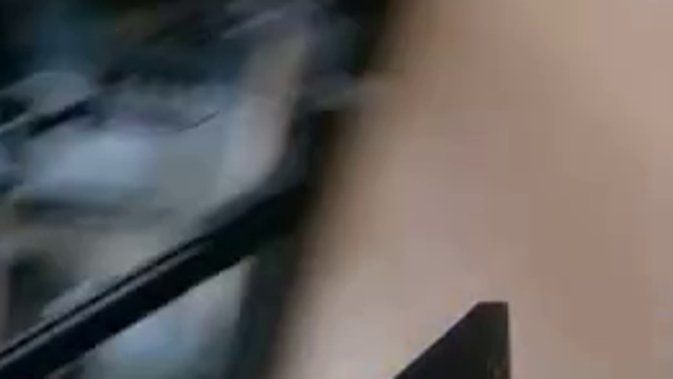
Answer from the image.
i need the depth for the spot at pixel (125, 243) around 48.1 centimetres
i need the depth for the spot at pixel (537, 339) around 25.4 centimetres
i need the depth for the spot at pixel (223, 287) around 52.4 centimetres
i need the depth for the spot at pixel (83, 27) around 41.9 centimetres
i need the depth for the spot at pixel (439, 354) around 8.7 centimetres
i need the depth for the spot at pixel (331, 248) around 43.9 centimetres
